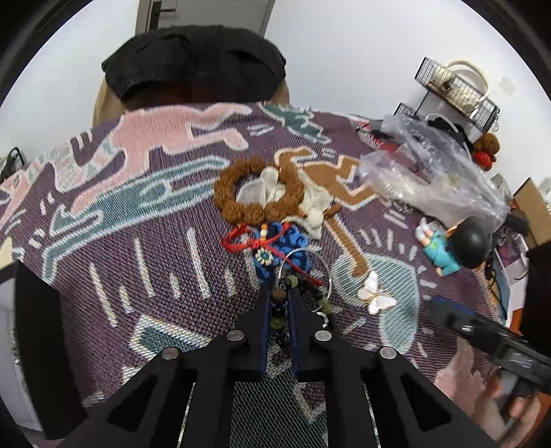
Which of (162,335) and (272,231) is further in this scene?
(272,231)

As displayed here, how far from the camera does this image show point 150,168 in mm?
198

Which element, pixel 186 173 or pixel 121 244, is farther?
pixel 186 173

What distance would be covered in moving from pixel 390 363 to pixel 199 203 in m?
0.188

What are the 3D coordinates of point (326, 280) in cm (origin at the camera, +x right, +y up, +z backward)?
(4.2, -3.4, -17.5)

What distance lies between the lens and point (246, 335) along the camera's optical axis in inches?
3.17

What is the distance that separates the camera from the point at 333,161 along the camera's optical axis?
11.12 inches

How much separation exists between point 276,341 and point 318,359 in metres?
0.075

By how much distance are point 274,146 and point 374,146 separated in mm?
227

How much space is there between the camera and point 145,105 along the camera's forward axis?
340 millimetres

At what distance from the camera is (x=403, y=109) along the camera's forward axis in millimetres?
476

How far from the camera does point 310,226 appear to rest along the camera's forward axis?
0.620 feet

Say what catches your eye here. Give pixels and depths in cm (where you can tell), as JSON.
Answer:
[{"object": "red cord", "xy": [241, 237]}, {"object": "wire rack", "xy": [458, 93]}, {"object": "patterned woven cloth", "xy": [137, 248], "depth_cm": 14.7}, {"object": "dark bead strand", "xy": [278, 297]}, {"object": "silver bangle", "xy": [328, 272]}, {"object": "blue bead bracelet", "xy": [289, 241]}]

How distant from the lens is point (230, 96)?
407 mm

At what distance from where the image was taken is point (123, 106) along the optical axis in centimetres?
29.1

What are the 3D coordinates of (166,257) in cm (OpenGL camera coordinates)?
(-8.7, -1.4, -15.0)

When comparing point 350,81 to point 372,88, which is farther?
point 350,81

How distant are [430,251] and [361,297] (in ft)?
0.441
